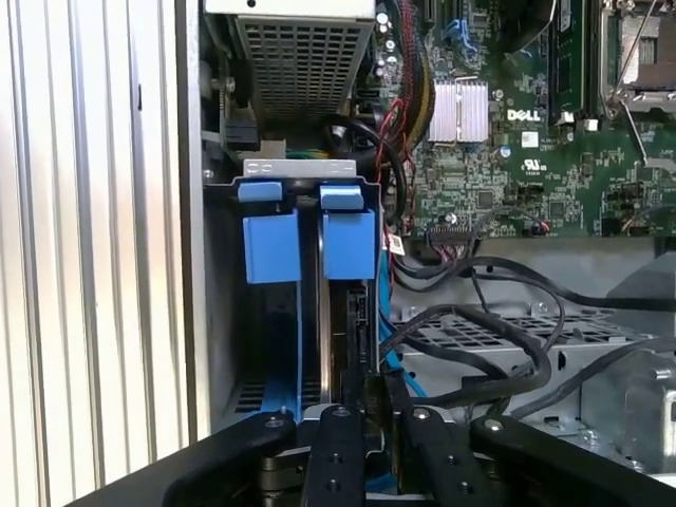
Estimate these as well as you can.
In this image, the depth of the point at (158, 324) is roughly 308 millimetres.
The distance from the point at (158, 324) to the point at (97, 433) is 91 millimetres.
Compared with the point at (411, 115), the point at (97, 433) is farther from the lens by 62 millimetres.
Measured point to point, the point at (217, 448) and the point at (411, 115) are 208 millimetres apart.
By my estimate, the point at (101, 61) is 297 millimetres from the camera.
The distance from the camera to the point at (544, 104) minus the distance to the point at (217, 448) comes out to 223 millimetres.
The point at (21, 465) is at a depth of 298 millimetres.
